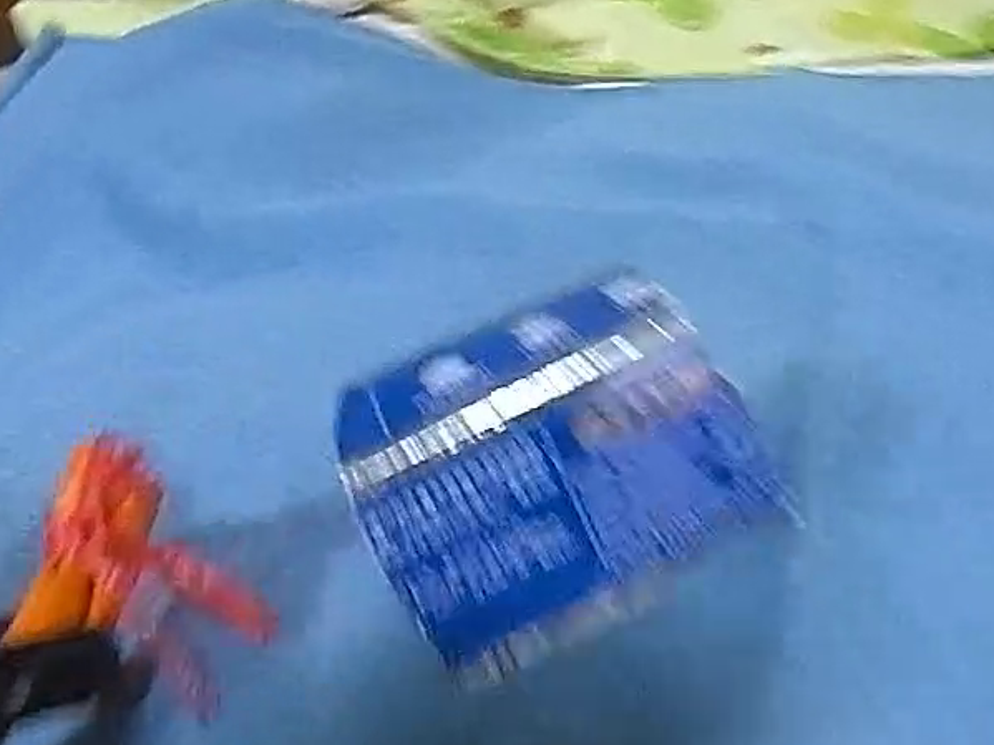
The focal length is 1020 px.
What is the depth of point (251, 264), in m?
0.418
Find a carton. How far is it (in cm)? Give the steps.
Pixel: (560, 477)
Edges: (375, 558), (719, 372)
Apparent size = √((719 − 375)² + (558 − 372)²) = 391 px
Real size ≈ 8.5 cm
Depth = focal length × real size / apparent size = 1020 × 8.5 / 391 = 22.2 cm
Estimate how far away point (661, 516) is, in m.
0.230
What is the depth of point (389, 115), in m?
0.489
